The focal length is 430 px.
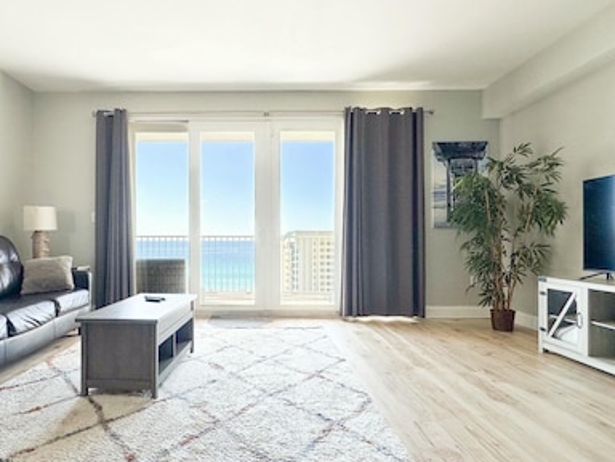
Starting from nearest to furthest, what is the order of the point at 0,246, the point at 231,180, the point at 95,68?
the point at 0,246 < the point at 95,68 < the point at 231,180

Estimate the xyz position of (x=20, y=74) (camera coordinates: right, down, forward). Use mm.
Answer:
(-2985, -1612, 4119)

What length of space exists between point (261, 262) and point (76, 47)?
2.78 m

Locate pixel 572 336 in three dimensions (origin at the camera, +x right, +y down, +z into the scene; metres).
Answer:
(1.88, 0.77, 3.36)

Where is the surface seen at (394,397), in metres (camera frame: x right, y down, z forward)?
(0.48, 0.95, 2.50)

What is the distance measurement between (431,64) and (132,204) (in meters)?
3.43

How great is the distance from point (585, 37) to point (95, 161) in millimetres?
4693

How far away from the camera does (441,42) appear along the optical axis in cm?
392

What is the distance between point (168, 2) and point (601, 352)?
3888mm

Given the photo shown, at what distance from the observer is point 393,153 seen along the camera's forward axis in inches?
195

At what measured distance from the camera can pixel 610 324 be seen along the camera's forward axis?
311 cm

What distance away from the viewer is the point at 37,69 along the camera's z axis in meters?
4.02

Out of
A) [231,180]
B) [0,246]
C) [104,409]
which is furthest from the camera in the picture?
[231,180]

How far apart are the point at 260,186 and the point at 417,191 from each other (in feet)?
5.71

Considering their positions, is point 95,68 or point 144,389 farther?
point 95,68

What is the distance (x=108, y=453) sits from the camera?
1.67 m

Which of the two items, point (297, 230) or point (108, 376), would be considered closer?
point (108, 376)

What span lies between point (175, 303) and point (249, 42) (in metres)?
2.33

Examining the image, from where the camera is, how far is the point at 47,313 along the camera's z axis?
2844 millimetres

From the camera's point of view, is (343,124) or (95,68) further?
(343,124)

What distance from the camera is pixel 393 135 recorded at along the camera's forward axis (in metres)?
4.95

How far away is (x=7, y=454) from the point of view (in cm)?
161

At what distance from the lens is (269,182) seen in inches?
192
